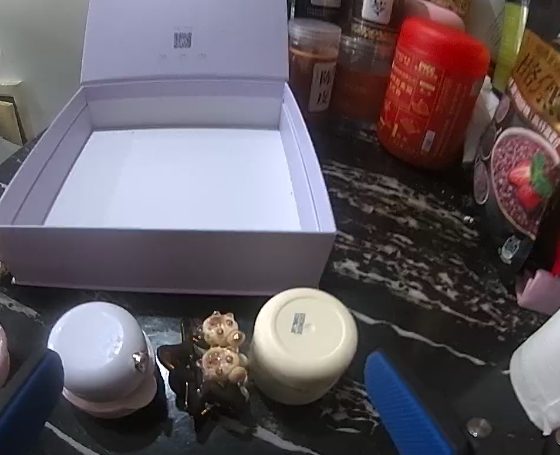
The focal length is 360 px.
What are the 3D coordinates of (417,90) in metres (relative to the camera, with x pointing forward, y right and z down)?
(0.325, 0.141, -0.135)

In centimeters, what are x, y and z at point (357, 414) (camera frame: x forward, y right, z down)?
(18.7, 4.9, 10.6)

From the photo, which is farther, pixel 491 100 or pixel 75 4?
pixel 75 4

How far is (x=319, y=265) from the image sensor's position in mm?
223

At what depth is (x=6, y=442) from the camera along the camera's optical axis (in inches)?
2.19

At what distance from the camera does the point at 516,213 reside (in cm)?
25.8

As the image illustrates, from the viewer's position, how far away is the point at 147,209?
0.28m

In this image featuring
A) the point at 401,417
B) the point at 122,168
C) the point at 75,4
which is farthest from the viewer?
the point at 75,4

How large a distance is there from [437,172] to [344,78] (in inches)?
5.77

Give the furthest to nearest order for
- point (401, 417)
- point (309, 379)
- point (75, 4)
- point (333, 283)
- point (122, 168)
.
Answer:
point (75, 4)
point (122, 168)
point (333, 283)
point (309, 379)
point (401, 417)

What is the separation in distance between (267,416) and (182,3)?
0.39 meters

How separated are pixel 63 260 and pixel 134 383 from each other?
4.02 inches

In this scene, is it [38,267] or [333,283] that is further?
[333,283]

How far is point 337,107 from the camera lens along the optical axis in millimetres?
408

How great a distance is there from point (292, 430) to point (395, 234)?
18.5cm

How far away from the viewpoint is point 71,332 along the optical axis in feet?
0.47

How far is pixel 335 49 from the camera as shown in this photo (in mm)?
353

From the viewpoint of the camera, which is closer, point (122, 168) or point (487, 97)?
point (122, 168)

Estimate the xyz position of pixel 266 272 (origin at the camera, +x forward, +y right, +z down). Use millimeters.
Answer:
(222, -8, 27)

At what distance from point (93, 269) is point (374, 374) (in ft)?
0.59

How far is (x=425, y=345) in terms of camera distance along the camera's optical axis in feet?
0.74

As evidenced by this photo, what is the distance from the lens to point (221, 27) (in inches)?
13.25

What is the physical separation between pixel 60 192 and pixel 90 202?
0.04 m
